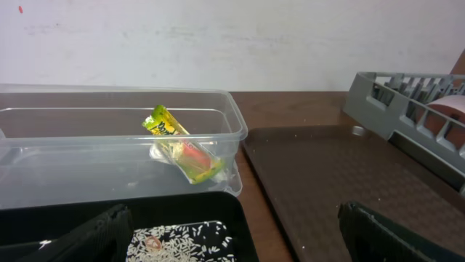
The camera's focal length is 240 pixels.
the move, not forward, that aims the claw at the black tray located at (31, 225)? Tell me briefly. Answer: Slide 197 millimetres left and 110 millimetres down.
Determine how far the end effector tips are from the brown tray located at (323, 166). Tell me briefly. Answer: Distance is 340 millimetres.
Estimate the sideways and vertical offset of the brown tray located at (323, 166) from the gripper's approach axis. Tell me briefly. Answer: Move the gripper 151 millimetres right and 156 millimetres down.
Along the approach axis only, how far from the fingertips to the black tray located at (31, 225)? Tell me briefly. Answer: Close to 93 millimetres.
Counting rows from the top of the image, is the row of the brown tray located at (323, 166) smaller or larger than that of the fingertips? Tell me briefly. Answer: The row number is smaller for the brown tray located at (323, 166).
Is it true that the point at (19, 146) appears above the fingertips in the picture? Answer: Yes.
